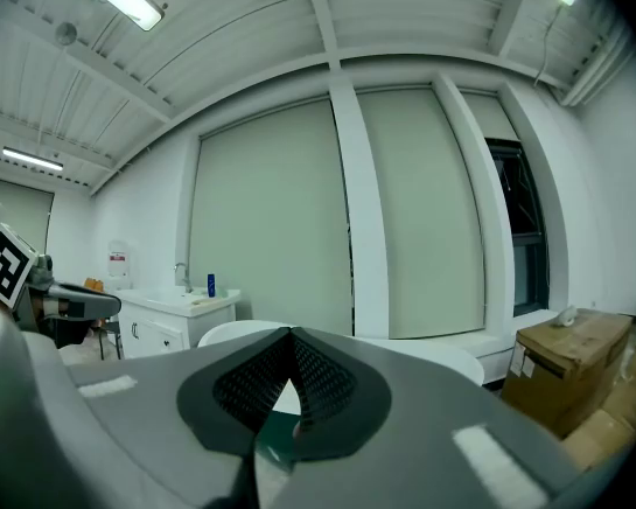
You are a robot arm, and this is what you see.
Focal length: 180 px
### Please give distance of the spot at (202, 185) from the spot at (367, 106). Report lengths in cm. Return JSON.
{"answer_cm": 175.8}

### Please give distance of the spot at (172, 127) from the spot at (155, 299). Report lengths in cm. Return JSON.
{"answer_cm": 212.0}

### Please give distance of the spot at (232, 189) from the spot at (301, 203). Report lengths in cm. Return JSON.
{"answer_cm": 69.7}

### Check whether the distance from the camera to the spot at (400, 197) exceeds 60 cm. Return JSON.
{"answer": true}

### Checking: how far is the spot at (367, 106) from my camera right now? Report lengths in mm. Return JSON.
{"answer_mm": 1226}

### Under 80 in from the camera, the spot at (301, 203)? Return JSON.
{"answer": true}

